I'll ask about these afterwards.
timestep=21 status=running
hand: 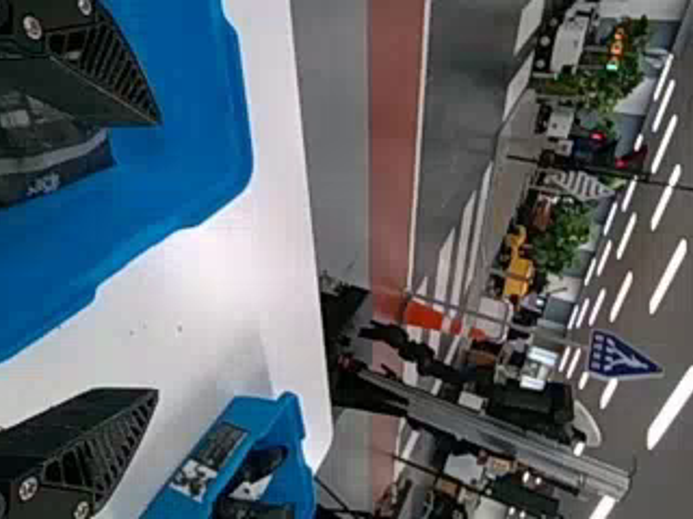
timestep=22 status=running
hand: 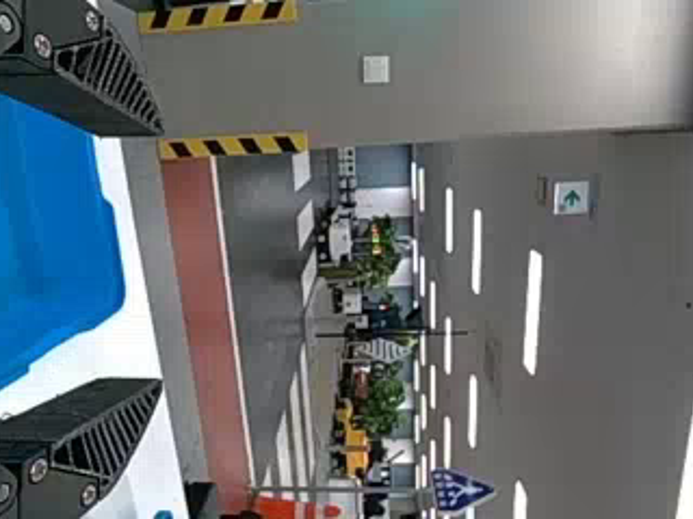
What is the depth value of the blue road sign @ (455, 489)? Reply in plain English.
The camera's distance to the blue road sign @ (455, 489) comes out to 3.79 m.

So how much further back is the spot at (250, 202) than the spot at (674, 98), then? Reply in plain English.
Compared with the spot at (674, 98), the spot at (250, 202) is farther from the lens by 2.10 m.

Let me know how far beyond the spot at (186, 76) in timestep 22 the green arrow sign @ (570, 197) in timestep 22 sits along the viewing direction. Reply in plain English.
The depth gap between the spot at (186, 76) in timestep 22 and the farther green arrow sign @ (570, 197) in timestep 22 is 1.00 m.

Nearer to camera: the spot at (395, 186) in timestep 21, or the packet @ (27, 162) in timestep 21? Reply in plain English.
Of the spot at (395, 186) in timestep 21 and the packet @ (27, 162) in timestep 21, nearest the camera position is the packet @ (27, 162) in timestep 21.

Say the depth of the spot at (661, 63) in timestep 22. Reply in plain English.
The distance from the camera to the spot at (661, 63) in timestep 22 is 2.23 m.

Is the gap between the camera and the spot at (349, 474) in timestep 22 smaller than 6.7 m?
No

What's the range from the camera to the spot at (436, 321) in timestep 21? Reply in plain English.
By my estimate, the spot at (436, 321) in timestep 21 is 4.29 m from the camera.

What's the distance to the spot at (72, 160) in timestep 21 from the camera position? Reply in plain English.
The spot at (72, 160) in timestep 21 lies at roughly 0.27 m from the camera.

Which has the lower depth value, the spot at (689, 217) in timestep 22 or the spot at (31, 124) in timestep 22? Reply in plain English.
Of the spot at (689, 217) in timestep 22 and the spot at (31, 124) in timestep 22, nearest the camera position is the spot at (31, 124) in timestep 22.

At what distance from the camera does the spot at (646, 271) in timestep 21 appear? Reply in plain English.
Looking through the camera, the spot at (646, 271) in timestep 21 is about 7.65 m away.

